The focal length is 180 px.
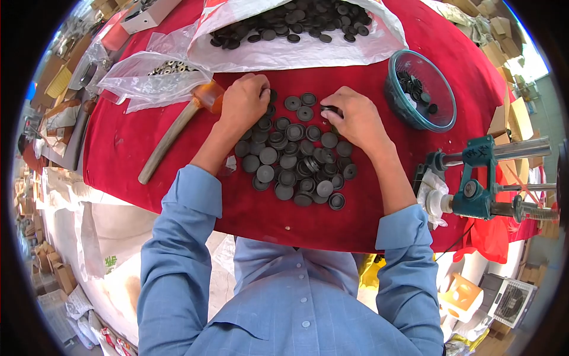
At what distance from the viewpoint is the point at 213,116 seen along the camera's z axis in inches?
13.59

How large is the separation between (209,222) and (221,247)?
32.81 inches

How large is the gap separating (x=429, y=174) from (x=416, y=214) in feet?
0.475

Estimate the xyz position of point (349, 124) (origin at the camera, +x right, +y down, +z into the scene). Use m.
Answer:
(0.095, -0.102, 0.278)

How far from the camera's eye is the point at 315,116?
14.12 inches

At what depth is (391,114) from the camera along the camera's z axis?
359 mm

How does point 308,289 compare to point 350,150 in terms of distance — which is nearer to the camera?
point 308,289

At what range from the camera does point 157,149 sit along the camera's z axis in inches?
12.18

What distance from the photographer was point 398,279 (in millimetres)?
235

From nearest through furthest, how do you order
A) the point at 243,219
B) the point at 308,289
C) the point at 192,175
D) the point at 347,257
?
1. the point at 192,175
2. the point at 308,289
3. the point at 243,219
4. the point at 347,257

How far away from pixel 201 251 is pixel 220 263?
0.859 meters

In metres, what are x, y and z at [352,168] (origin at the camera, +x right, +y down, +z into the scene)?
(0.122, -0.035, 0.352)

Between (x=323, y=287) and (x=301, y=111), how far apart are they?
1.146 feet

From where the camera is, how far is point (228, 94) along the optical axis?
0.280 meters

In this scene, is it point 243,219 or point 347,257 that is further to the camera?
point 347,257

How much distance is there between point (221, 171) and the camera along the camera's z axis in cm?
34.7

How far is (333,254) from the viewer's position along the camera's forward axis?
508 mm

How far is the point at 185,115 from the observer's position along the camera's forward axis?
0.307 metres

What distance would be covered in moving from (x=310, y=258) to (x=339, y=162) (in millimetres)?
267

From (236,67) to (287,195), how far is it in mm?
290

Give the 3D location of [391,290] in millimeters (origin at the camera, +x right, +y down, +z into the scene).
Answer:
(176, 185, 247)

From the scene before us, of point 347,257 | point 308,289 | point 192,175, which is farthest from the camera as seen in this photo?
point 347,257

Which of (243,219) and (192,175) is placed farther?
(243,219)
